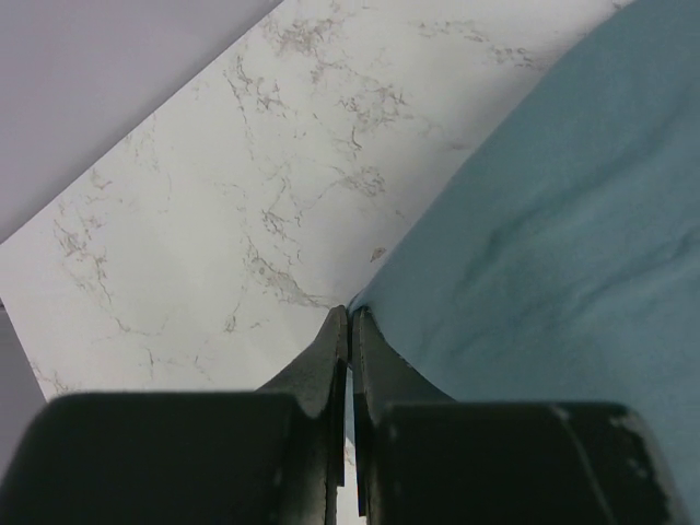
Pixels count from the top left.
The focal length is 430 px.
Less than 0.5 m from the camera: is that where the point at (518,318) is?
Yes.
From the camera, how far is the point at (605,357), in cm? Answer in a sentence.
The distance from the camera to the point at (605,357) is 21.8 cm.
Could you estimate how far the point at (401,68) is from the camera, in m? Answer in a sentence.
Relative to the camera, the point at (401,68) sits at a depth of 0.252 m.
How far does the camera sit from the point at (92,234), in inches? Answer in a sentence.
The point at (92,234) appears at a camera distance of 12.5 in.
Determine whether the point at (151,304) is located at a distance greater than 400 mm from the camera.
No.
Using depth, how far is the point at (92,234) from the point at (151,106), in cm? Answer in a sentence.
The real-world distance between the point at (92,234) and the point at (151,106) is approximately 10.5 cm.
